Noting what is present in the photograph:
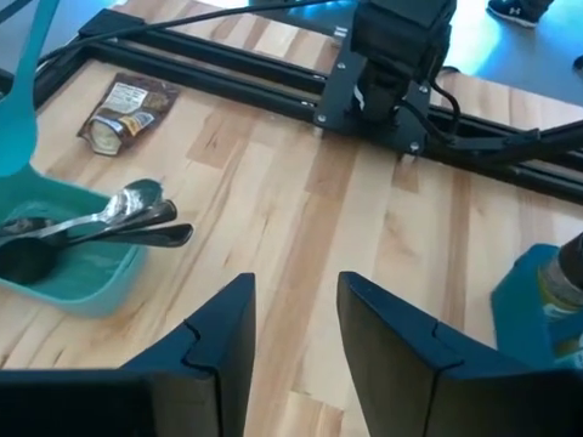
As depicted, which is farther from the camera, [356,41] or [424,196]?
[424,196]

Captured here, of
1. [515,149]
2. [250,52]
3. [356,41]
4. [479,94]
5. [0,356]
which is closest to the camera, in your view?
[0,356]

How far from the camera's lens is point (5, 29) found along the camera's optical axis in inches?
71.45

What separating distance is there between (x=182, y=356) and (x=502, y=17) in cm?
287.1

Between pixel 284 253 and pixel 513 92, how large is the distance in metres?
0.42

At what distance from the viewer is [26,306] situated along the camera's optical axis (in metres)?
0.30

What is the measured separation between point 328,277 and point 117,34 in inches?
15.92

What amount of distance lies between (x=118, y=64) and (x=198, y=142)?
168 millimetres

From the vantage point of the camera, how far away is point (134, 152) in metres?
0.41

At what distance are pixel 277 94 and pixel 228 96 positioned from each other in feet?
0.20

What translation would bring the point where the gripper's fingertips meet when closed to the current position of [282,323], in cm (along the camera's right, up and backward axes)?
(-1.1, -6.9, -22.2)

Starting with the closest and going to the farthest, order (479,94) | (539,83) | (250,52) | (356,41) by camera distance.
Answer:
(356,41), (250,52), (479,94), (539,83)

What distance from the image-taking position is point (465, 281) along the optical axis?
1.250 ft

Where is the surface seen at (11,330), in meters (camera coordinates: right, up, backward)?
(-0.221, -0.089, -0.294)

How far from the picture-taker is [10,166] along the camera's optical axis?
10.01 inches

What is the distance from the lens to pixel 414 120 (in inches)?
18.07

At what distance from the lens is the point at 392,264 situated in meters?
0.38

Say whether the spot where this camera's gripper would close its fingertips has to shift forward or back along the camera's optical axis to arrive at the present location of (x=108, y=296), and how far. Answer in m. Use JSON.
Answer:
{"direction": "forward", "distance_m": 0.174}

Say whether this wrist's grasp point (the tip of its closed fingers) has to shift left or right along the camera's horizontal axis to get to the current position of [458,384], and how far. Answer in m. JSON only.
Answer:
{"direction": "right", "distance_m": 0.020}

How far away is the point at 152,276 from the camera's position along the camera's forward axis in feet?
1.10

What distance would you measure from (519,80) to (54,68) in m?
2.16

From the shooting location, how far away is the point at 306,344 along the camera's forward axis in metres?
0.32

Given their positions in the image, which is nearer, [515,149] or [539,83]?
[515,149]

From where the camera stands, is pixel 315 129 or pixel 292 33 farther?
pixel 292 33

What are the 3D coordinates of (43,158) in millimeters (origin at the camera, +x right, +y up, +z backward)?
(-257, 62, -390)

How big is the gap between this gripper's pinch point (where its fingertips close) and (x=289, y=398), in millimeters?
223

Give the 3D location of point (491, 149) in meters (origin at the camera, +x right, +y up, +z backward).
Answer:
(0.216, 0.074, -0.439)
